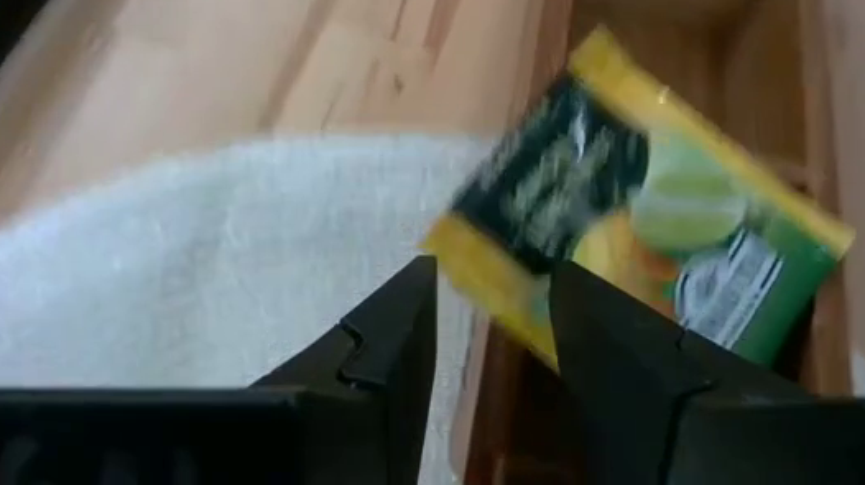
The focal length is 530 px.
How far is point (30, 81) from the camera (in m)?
0.18
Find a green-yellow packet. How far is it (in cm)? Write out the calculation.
Position in the image: (614, 188)
Edge pixels: (504, 138), (773, 357)
Span in the image = sqrt((773 - 504)^2 + (357 - 138)^2) = 347 px
Actual span ≈ 7.5 cm
Distance from the camera = focal length * actual span / span in the image = 530 * 7.5 / 347 = 11.5 cm
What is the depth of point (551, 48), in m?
0.14
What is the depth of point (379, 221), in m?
0.17
